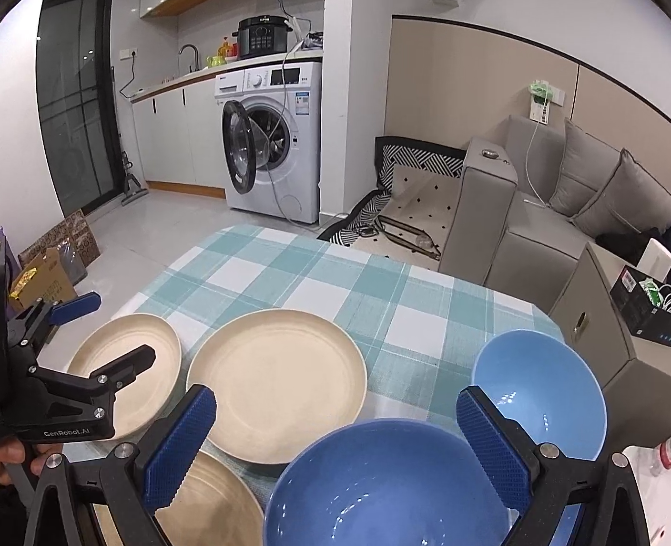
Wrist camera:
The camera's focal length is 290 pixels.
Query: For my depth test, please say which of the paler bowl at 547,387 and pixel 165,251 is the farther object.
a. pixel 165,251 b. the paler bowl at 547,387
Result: a
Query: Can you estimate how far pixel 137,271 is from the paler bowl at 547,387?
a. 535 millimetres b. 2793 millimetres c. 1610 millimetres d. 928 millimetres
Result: c
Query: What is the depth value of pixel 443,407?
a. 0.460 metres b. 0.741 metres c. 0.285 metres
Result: c
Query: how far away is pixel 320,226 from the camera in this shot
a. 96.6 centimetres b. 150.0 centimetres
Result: b
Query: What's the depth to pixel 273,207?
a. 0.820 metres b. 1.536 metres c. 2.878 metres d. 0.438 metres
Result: b
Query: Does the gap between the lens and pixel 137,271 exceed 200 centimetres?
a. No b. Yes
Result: a
